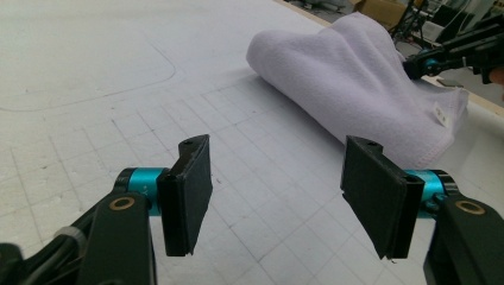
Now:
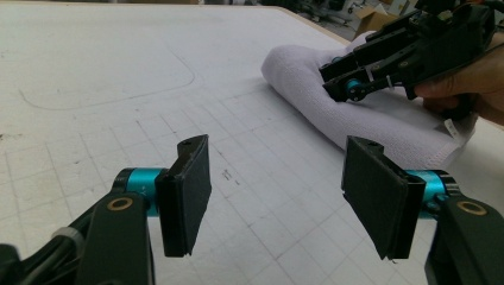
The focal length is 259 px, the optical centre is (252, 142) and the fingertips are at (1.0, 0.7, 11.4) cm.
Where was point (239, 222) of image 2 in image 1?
[219, 223]
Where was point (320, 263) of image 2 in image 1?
[305, 263]
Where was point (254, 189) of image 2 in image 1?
[237, 187]
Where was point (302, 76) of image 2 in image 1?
[289, 61]
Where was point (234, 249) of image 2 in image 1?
[214, 253]
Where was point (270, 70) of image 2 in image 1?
[255, 58]
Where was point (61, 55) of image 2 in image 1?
[31, 52]
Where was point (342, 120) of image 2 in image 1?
[334, 109]
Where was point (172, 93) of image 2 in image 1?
[151, 88]
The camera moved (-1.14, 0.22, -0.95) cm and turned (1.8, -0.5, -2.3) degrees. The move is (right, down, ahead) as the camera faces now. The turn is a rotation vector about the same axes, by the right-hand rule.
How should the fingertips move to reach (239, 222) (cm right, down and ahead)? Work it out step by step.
Same point in image 1: (219, 223)
Lens distortion: small
Corrected for the turn = (219, 223) rotated by (-1.8, 0.5, 2.3) degrees = (218, 231)
Disparity in x = 218 - 239 = -21 px
Pixels from centre = 218 - 252 = -34 px
Depth = (focal length * move right - pixels from centre * move ahead) / disparity = (259 * (-1.14) - (-34) * (-0.95)) / (-21) = (-295.26 - 32.3) / (-21) = -327.56 / (-21) = 15.6 cm
Right of the camera = (x - centre x) * depth / focal length = (239 - 252) * 15.6 / 259 = -0.8 cm
Down from the camera = (y - centre y) * depth / focal length = (222 - 142) * 15.6 / 259 = 4.8 cm
From the fingertips = (right, down, depth) - fingertips = (-0.8, 4.8, 15.6) - (1.0, 0.7, 11.4) = (-1.8, 4.1, 4.2) cm
Is that point where the fingertips would close? no
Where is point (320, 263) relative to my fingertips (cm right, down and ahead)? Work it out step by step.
Same point in image 1: (305, 263)
Lens distortion: small
Corrected for the turn = (305, 263) rotated by (-1.8, 0.5, 2.3) degrees = (303, 275)
Disparity in x = 303 - 320 = -17 px
Pixels from centre = 303 - 252 = 51 px
Depth = (focal length * move right - pixels from centre * move ahead) / disparity = (259 * (-1.14) - 51 * (-0.95)) / (-17) = (-295.26 - (-48.45)) / (-17) = -246.81 / (-17) = 14.5 cm
Right of the camera = (x - centre x) * depth / focal length = (320 - 252) * 14.5 / 259 = 3.8 cm
Down from the camera = (y - centre y) * depth / focal length = (263 - 142) * 14.5 / 259 = 6.8 cm
From the fingertips = (right, down, depth) - fingertips = (3.8, 6.8, 14.5) - (1.0, 0.7, 11.4) = (2.8, 6.1, 3.1) cm
Is that point where the fingertips would close? no
